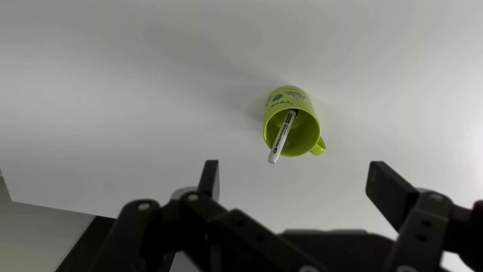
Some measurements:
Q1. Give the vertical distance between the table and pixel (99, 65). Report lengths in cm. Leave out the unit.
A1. 0

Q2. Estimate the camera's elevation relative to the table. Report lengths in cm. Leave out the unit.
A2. 46

